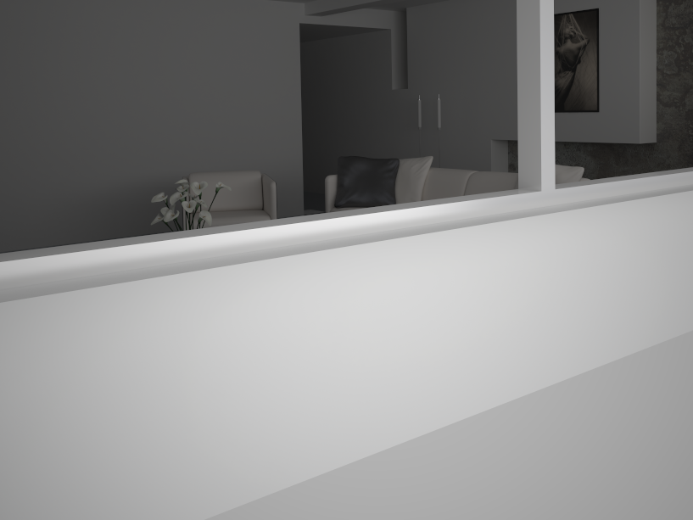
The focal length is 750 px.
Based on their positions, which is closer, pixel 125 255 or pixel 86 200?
pixel 125 255

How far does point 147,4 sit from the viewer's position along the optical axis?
7402 millimetres

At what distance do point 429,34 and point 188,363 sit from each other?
23.8ft

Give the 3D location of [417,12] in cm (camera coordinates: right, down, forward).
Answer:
(87, -303, 885)

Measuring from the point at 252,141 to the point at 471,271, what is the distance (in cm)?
575

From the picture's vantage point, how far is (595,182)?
296 centimetres

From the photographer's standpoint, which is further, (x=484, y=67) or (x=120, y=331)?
(x=484, y=67)

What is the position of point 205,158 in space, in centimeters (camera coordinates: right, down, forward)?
(-152, -110, 807)

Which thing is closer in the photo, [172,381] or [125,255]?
[125,255]

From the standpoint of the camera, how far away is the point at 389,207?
2.39m

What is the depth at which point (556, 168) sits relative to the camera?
539 centimetres

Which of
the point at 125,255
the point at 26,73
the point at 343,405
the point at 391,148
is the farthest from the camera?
the point at 391,148

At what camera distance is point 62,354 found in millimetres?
2104

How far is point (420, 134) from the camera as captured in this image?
8.85m

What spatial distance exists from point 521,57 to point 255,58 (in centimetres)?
597

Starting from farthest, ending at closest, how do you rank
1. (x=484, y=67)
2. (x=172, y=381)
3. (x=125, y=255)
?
(x=484, y=67) > (x=172, y=381) > (x=125, y=255)

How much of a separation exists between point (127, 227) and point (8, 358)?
585 cm

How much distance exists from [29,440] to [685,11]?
6444mm

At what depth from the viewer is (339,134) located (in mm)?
10499

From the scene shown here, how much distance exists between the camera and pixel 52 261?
5.68ft

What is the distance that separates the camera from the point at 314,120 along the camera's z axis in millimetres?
10968

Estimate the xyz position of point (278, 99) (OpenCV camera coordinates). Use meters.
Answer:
(-0.79, -1.84, 8.48)

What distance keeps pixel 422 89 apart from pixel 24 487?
7.58m
